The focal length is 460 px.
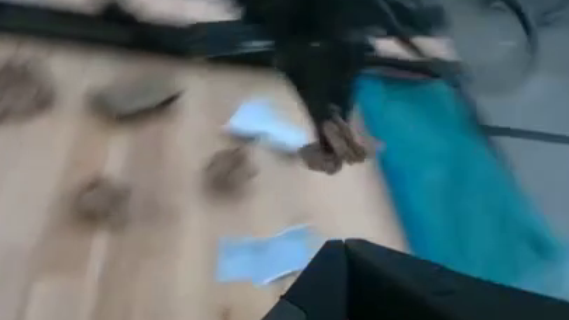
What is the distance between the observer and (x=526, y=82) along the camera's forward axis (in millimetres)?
2600

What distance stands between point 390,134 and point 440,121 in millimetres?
102

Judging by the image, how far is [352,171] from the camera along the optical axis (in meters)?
0.602

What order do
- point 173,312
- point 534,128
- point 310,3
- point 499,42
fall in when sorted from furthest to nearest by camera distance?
point 499,42 → point 534,128 → point 173,312 → point 310,3

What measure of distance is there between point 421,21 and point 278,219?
0.915 feet

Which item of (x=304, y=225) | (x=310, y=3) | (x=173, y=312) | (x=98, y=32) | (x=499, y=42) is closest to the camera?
(x=310, y=3)

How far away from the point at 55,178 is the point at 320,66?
330 millimetres

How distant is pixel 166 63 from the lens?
2.155 feet

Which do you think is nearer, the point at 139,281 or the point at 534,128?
the point at 139,281

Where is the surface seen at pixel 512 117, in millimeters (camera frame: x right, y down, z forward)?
(1175, -220, 2305)

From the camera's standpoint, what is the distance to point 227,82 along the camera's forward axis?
0.665 m

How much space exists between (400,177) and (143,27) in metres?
0.409

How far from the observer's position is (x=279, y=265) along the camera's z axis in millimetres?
480

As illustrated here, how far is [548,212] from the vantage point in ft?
6.121

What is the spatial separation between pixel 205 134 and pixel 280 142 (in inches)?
3.87

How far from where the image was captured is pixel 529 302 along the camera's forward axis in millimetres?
59

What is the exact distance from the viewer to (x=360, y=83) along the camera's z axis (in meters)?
0.722

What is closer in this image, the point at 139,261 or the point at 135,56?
the point at 139,261

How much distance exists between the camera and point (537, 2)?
11.242ft

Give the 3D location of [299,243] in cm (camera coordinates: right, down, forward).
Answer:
(1.7, 9.4, 50.6)

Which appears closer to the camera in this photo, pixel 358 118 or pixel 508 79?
pixel 358 118

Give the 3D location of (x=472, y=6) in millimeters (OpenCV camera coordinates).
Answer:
(1306, -1062, 3129)

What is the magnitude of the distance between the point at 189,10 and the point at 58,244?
0.465 metres
